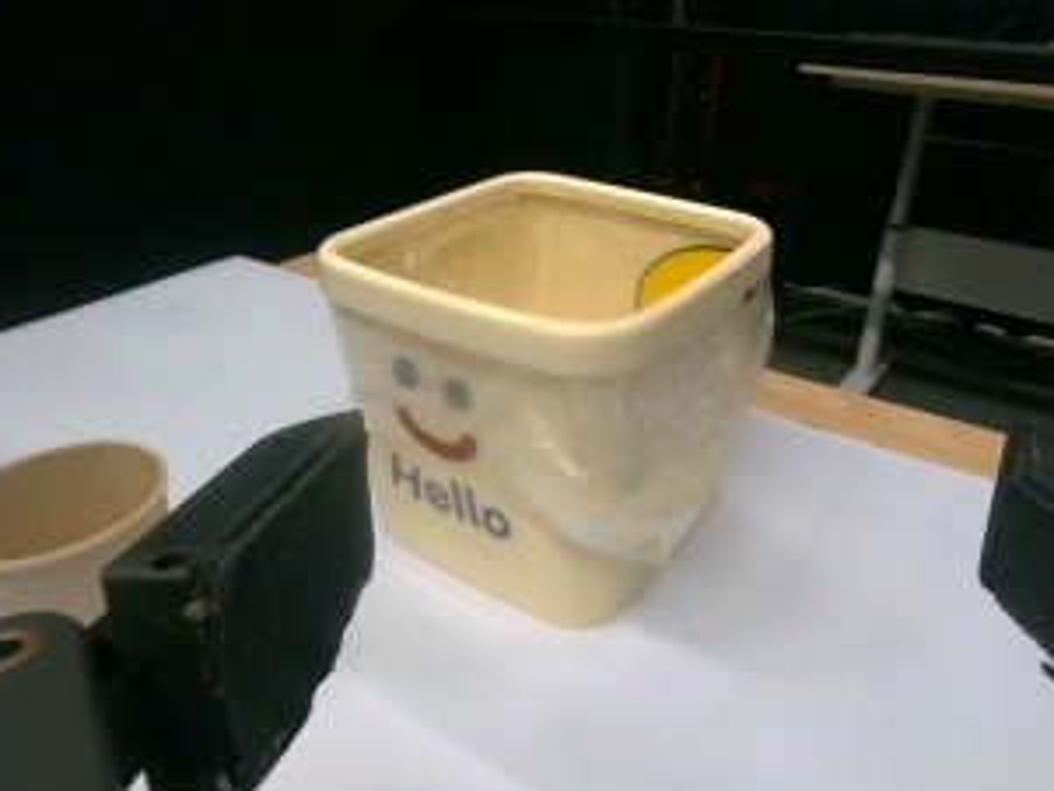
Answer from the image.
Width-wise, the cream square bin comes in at 0.169 m.
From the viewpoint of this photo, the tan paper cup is 0.296 m away.
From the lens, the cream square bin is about 0.265 m away.
